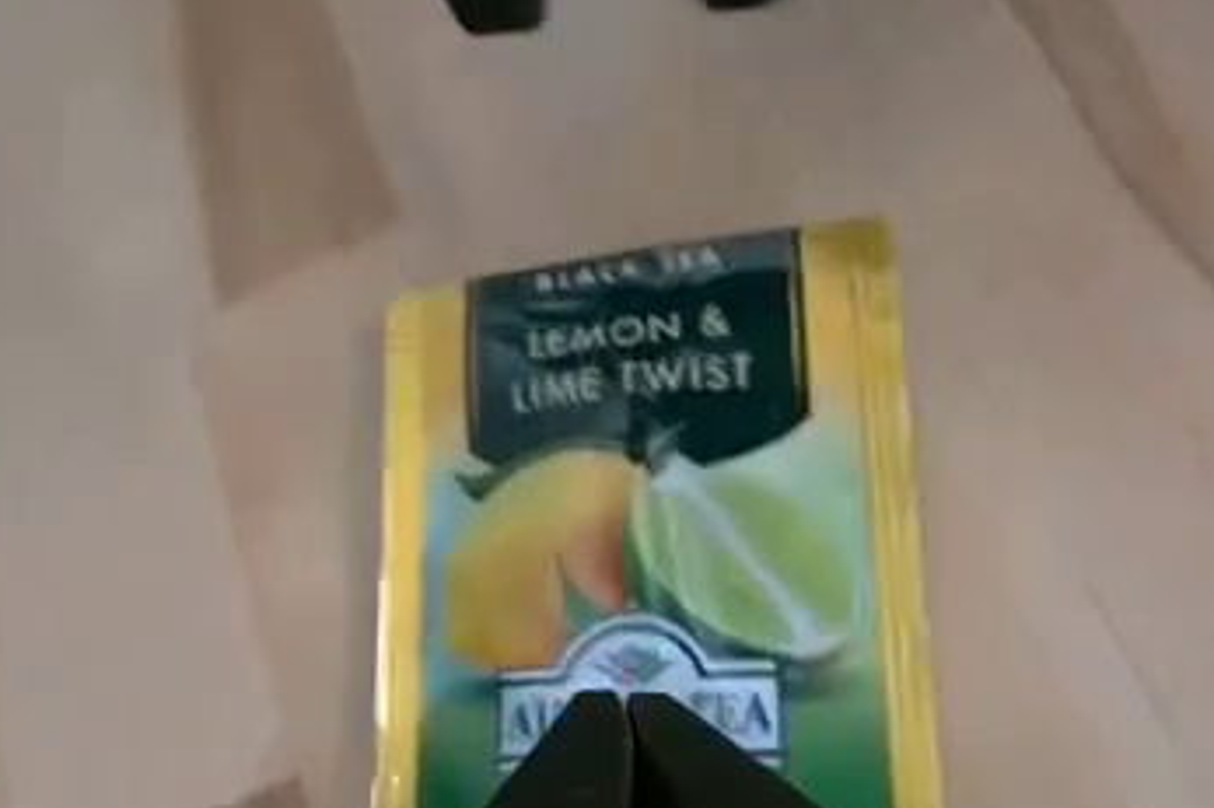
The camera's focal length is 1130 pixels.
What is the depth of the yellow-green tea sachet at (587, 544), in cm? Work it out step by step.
Real span ≈ 6.5 cm
Edge pixels: (387, 548), (919, 538)
Span in pixels = √((919 - 387)² + (548 - 538)²) = 532 px
Distance = focal length · real span / span in pixels = 1130 · 6.5 / 532 = 13.8 cm
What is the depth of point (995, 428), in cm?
13.0
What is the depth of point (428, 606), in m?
0.141
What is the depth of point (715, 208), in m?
0.148
